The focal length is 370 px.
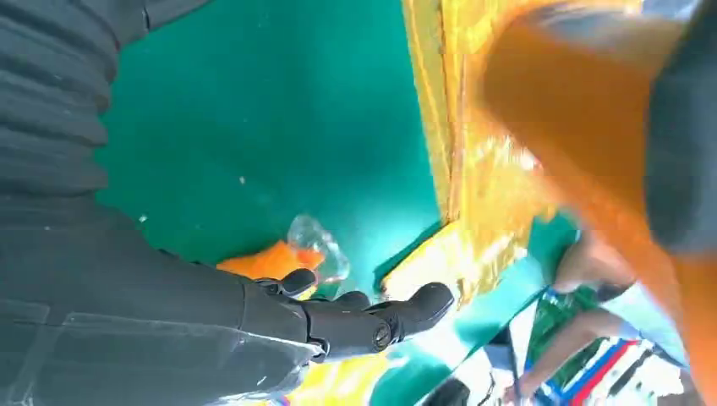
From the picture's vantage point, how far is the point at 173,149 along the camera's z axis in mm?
224

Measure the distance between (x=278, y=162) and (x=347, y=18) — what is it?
110mm

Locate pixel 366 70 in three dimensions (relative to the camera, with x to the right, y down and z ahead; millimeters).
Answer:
(6, -101, 274)

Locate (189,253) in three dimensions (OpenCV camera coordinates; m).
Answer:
(-0.124, 0.035, 0.268)

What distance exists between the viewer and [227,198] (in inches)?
10.30

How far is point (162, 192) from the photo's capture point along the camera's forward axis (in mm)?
233

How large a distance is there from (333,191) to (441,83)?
133mm

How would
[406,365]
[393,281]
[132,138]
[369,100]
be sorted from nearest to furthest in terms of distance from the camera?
[132,138] → [369,100] → [393,281] → [406,365]

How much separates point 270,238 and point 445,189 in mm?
204

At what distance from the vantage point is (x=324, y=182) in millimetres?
306

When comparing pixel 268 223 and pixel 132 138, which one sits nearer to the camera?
pixel 132 138

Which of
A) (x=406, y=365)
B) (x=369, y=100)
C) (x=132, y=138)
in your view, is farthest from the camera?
(x=406, y=365)

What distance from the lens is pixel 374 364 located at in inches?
16.29

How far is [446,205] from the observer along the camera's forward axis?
16.84 inches

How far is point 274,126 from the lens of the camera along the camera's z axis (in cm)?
25.4

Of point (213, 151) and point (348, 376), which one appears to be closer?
point (213, 151)

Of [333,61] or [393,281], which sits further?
[393,281]

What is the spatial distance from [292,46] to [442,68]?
137 millimetres

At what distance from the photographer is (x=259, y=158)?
0.261 meters

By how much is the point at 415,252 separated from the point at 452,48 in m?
0.229

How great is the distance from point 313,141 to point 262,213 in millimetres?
69

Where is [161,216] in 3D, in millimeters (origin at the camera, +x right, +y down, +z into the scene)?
(-130, 7, 241)

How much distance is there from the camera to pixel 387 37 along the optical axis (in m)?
0.269
